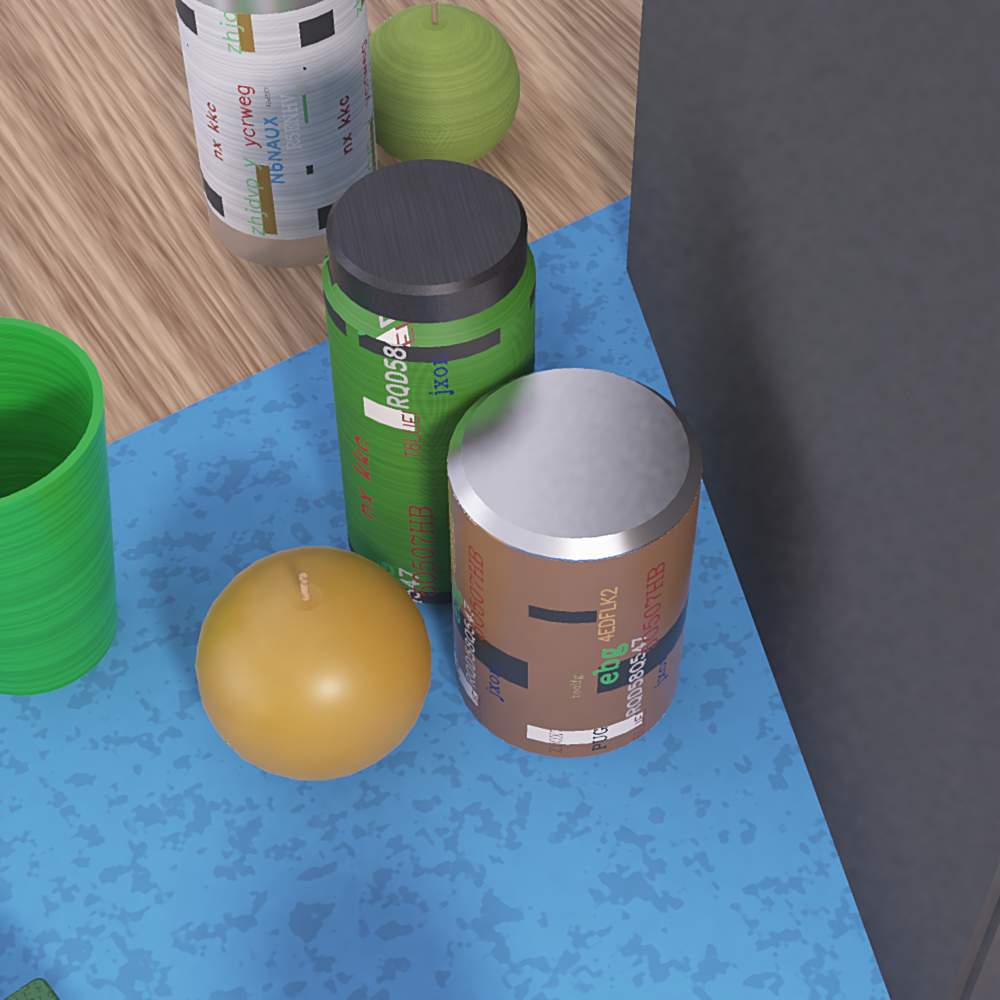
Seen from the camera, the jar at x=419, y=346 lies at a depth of 56.7 cm.
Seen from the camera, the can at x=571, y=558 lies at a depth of 54.5 cm.
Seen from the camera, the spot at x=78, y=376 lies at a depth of 60.1 cm.
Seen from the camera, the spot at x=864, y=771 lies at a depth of 56.3 cm.
